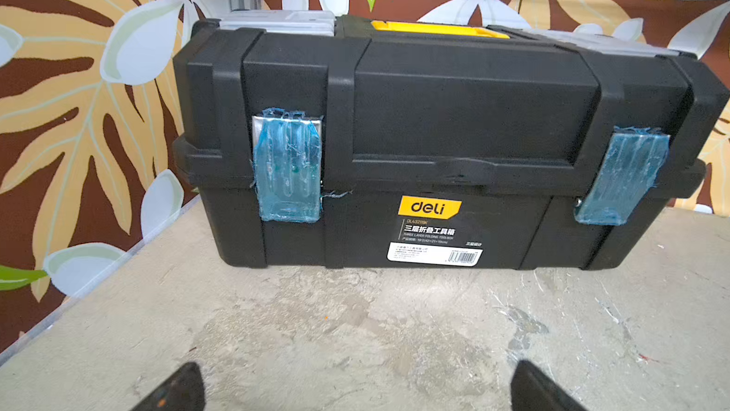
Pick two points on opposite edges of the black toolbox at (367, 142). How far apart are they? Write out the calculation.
Real size ≈ 38.6 cm
Opposite edges: (175, 141), (703, 144)
Apparent size = √((703 - 175)² + (144 - 141)²) = 528 px
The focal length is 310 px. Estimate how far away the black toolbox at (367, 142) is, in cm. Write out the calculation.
Distance = focal length × real size / apparent size = 310 × 38.6 / 528 = 22.7 cm
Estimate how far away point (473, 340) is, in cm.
24.4
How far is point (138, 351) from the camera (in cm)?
22.1
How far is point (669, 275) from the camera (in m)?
0.318
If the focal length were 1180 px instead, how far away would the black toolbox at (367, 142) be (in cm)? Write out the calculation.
Distance = focal length × real size / apparent size = 1180 × 38.6 / 528 = 86.3 cm
